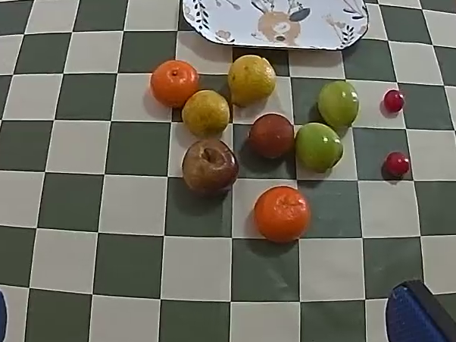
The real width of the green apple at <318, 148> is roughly 6 cm.
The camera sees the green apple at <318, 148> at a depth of 53 cm.
